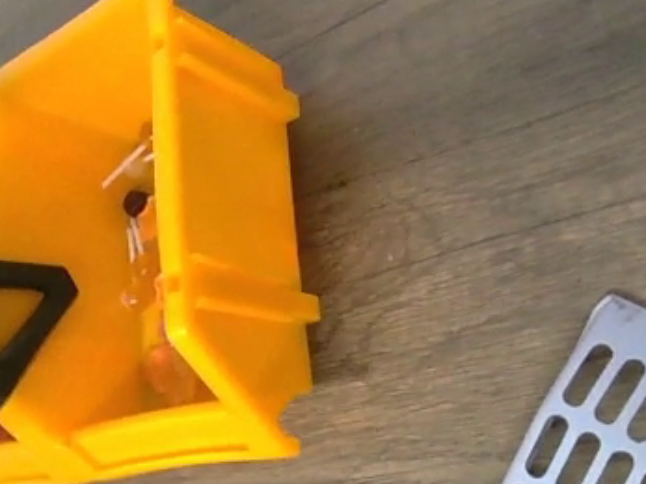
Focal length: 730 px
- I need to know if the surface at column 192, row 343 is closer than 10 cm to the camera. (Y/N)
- N
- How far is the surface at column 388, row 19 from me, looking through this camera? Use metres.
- Around 0.321 m
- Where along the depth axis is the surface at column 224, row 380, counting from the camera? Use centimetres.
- Around 23.9 cm
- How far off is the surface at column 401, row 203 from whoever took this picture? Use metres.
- Around 0.298 m
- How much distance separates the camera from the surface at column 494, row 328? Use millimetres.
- Around 265 mm
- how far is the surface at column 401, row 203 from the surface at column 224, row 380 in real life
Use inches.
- Around 4.2 in
